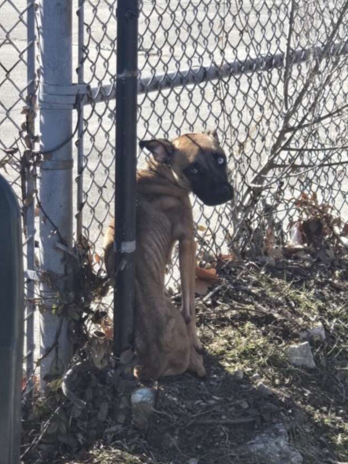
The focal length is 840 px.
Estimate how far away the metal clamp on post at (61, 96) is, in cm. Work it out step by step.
Opposite edges: (40, 96), (89, 96)
Physical span ≈ 20.1 cm
Span in pixels = 89 − 40 = 49 px
Depth = focal length × physical span ÷ span in pixels = 840 × 20.1 ÷ 49 = 344.6 cm
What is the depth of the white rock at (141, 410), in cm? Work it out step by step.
Opposite edges: (143, 387), (143, 429)
Physical span ≈ 17.6 cm
Span in pixels = 429 − 387 = 42 px
Depth = focal length × physical span ÷ span in pixels = 840 × 17.6 ÷ 42 = 352.0 cm
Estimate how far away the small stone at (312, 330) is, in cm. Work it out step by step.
Opposite edges: (300, 334), (325, 334)
Physical span ≈ 13.1 cm
Span in pixels = 325 − 300 = 25 px
Depth = focal length × physical span ÷ span in pixels = 840 × 13.1 ÷ 25 = 440.2 cm
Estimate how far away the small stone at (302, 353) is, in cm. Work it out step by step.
Opposite edges: (286, 356), (313, 356)
Physical span ≈ 13.2 cm
Span in pixels = 313 − 286 = 27 px
Depth = focal length × physical span ÷ span in pixels = 840 × 13.2 ÷ 27 = 410.7 cm
